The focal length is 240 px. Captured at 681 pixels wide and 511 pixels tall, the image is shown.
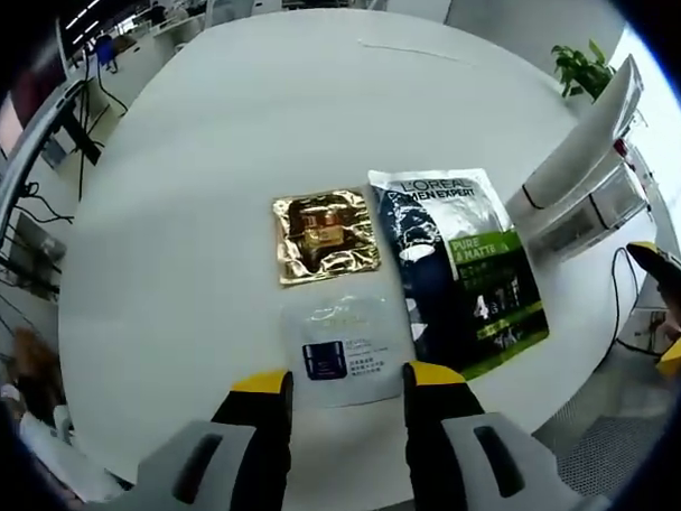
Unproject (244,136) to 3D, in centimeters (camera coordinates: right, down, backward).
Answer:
(-9.0, -11.2, -19.0)

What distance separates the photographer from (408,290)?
0.140m

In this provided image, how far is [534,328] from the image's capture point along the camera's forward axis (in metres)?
0.132

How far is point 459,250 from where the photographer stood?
150 millimetres

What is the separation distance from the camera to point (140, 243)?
0.480 feet

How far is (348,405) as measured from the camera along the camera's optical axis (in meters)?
0.117

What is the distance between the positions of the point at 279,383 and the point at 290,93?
27.5 cm

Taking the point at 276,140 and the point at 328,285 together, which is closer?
the point at 328,285

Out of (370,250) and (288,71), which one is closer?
(370,250)

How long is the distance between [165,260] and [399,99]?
11.18 inches

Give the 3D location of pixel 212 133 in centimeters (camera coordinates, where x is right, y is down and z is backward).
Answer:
(-13.0, -12.4, -19.2)

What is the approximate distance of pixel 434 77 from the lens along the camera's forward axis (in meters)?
0.264

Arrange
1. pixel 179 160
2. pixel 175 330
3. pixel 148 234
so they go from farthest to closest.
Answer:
pixel 179 160, pixel 148 234, pixel 175 330

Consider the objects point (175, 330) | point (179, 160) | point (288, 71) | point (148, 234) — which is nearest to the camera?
point (175, 330)

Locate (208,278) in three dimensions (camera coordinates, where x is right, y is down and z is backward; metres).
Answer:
(-0.088, 0.015, -0.140)

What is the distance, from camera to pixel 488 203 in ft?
0.549

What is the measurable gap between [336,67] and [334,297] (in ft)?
1.003

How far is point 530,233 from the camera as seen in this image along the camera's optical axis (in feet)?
0.521

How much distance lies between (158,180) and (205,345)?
0.164 metres

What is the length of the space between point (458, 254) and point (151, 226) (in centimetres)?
24.2

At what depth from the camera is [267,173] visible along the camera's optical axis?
17.3cm

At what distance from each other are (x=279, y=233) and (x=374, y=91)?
21.0 centimetres

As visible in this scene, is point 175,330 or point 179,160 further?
point 179,160
